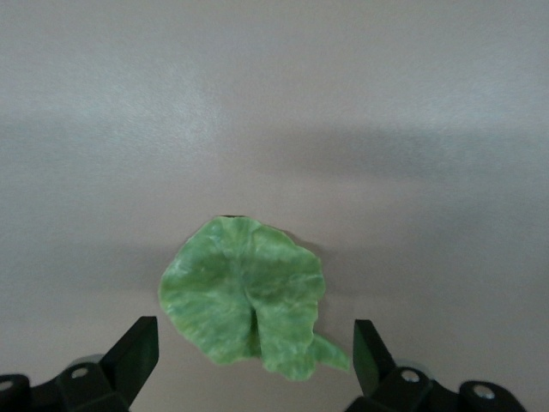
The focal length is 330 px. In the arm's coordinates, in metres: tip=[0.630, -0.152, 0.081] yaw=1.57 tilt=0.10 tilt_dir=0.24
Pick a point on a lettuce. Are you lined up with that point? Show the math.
Lettuce: pixel (244, 296)
Where the gripper would land: (259, 279)
Error right in the picture ≈ -0.012 m
Error up in the picture ≈ -0.014 m
Picture right, in the arm's axes = (cos(yaw), sin(yaw)) = (cos(1.57), sin(1.57)) = (0.001, 1.000)
Picture up, in the arm's axes = (-sin(yaw), cos(yaw)) = (-1.000, 0.001)
Move = error right · picture right + error up · picture up = -0.012 · (0.001, 1.000) + (-0.014) · (-1.000, 0.001) = (0.014, -0.012) m
New position = tip + move = (0.630, -0.152) + (0.014, -0.012) = (0.644, -0.164) m
Distance to move = √(0.014² + (-0.012)²) = 0.018 m
Lined up (within 0.02 m)? 0.018 < 0.02, so yes
